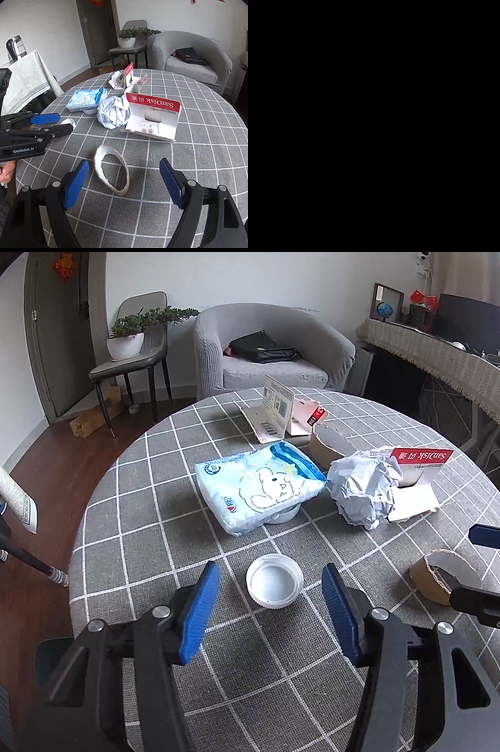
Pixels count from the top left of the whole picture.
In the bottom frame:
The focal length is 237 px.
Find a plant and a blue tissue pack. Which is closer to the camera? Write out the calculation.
Plant: at (129, 336), depth ≈ 81.7 cm
Blue tissue pack: at (260, 484), depth ≈ 14.4 cm
Comparison: 14.4 < 81.7
Closer: blue tissue pack
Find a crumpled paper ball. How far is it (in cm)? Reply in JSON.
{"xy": [363, 488], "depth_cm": 14.6}
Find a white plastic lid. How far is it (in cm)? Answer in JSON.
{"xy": [274, 581], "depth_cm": 13.1}
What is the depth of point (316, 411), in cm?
24.1
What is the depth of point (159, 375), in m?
1.292
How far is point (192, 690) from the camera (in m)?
0.087
